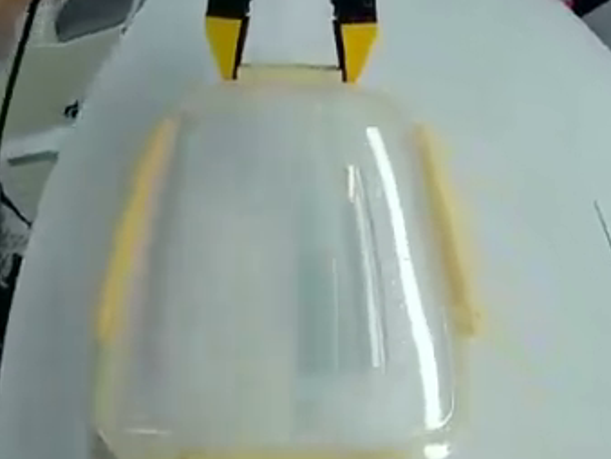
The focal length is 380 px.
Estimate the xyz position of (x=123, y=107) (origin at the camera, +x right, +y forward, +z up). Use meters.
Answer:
(-0.172, 0.331, 0.128)

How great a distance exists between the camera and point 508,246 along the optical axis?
0.979 ft

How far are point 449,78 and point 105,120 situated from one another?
1.263 feet

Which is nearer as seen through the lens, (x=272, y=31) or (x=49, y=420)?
(x=49, y=420)

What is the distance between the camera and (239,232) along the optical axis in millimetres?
249

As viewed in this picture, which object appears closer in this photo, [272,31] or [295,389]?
[295,389]

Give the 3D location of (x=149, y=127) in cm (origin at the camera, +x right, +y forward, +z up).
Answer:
(-13.8, 31.8, 9.8)

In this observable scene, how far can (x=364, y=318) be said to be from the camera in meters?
0.220

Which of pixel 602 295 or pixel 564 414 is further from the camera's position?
pixel 602 295

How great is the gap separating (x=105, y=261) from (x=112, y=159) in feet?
0.326

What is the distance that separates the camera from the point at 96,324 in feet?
0.723

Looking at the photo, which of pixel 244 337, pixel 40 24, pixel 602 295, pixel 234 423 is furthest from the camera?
pixel 40 24

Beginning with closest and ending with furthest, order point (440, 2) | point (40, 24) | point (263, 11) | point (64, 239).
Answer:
1. point (64, 239)
2. point (263, 11)
3. point (440, 2)
4. point (40, 24)

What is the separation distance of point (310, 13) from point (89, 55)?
0.690 meters

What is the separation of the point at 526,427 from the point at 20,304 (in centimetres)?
38.6

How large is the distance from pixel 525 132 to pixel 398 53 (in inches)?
7.06

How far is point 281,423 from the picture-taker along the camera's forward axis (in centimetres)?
18.2

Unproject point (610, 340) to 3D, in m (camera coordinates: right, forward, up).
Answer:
(0.293, 0.266, -0.085)

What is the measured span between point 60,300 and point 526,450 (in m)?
0.355

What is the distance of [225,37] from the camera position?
200 millimetres

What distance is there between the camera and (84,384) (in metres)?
0.198

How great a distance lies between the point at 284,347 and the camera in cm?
20.7

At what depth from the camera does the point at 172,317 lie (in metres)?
0.212
